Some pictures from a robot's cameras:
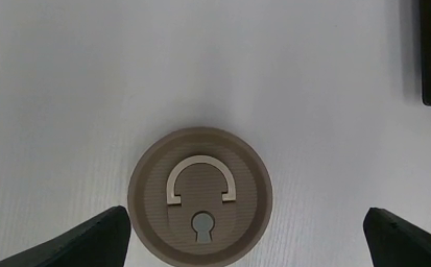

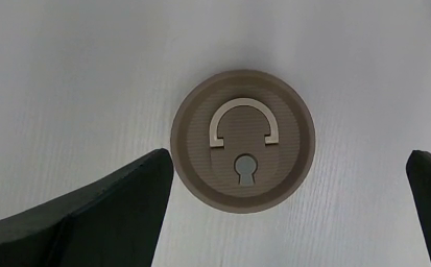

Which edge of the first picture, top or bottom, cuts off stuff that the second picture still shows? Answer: bottom
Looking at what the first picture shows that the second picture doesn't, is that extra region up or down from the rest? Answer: up
